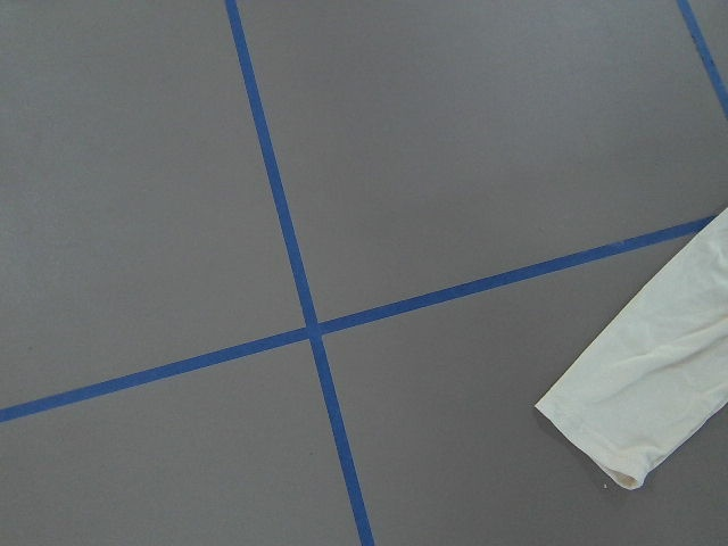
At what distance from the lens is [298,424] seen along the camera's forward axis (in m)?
0.416

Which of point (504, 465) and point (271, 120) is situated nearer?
point (504, 465)

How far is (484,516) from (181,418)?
0.809 feet

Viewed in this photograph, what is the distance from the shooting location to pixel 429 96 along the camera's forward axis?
0.465 meters

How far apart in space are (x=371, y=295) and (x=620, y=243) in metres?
0.212

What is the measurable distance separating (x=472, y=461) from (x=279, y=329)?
0.604 ft

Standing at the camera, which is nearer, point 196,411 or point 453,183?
point 196,411

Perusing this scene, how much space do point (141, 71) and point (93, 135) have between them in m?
0.072

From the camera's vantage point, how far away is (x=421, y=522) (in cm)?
40.3

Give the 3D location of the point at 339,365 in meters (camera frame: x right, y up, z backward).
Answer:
(-0.020, -0.072, -0.424)

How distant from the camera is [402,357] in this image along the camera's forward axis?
16.73 inches

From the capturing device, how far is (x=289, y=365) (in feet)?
1.391

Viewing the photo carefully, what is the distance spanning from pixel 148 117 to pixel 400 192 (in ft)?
0.754

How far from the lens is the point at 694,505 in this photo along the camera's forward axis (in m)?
0.405

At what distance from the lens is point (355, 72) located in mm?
469

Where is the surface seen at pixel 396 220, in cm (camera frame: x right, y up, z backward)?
(2.7, 4.7, -44.5)

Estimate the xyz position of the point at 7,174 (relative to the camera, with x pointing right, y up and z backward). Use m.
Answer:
(-0.307, 0.087, -0.452)

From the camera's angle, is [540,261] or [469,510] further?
[540,261]

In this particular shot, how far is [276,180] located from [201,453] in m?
0.229

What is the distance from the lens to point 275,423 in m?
0.416

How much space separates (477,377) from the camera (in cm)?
42.2
